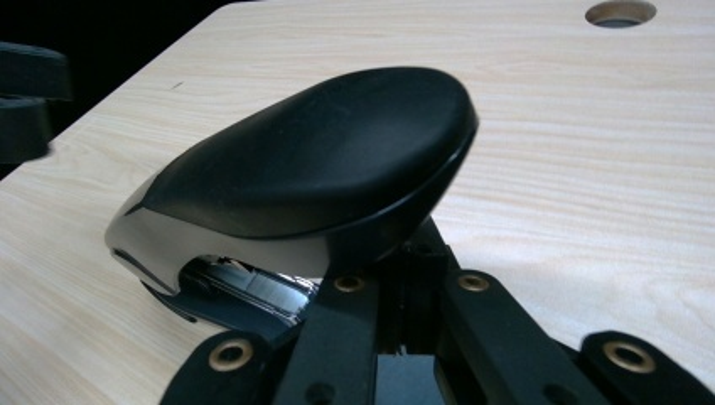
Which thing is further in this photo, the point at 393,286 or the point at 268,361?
the point at 393,286

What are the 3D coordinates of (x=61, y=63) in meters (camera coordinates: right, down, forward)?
(-0.147, -0.069, 0.181)

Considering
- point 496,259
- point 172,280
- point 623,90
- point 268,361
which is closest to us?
point 268,361

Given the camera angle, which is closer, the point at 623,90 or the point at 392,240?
the point at 392,240

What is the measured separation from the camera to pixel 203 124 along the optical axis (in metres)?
0.367

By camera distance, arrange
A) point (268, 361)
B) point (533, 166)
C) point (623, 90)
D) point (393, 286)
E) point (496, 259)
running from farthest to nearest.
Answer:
point (623, 90)
point (533, 166)
point (496, 259)
point (393, 286)
point (268, 361)

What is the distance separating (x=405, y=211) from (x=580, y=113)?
0.241 meters

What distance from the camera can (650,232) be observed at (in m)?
0.185

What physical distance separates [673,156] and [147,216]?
268 millimetres

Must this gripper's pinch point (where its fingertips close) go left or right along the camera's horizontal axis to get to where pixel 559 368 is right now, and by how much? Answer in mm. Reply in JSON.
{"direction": "right", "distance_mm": 20}

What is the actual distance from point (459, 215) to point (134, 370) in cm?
21.0

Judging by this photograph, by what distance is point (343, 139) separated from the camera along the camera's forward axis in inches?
2.73

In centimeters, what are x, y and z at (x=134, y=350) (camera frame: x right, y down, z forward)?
(-13.4, 8.9, 21.8)

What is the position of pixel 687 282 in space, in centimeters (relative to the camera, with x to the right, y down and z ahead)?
(15.0, 3.7, 16.6)

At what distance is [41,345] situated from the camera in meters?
0.239

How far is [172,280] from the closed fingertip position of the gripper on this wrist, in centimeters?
12.0

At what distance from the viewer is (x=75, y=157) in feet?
1.283

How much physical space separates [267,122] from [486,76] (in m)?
0.265

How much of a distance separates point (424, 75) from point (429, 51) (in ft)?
0.983

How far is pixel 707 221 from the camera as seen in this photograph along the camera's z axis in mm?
181

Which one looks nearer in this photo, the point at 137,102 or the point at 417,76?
the point at 417,76

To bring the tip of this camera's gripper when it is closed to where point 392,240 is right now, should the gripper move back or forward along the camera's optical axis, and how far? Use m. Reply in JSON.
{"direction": "back", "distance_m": 0.044}

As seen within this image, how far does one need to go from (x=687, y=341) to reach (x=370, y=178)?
174 millimetres

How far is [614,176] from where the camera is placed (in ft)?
0.689

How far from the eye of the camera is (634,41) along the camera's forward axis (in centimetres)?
28.1

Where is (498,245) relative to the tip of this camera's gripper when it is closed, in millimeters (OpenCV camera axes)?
(69, 17, 89)

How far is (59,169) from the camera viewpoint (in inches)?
15.10
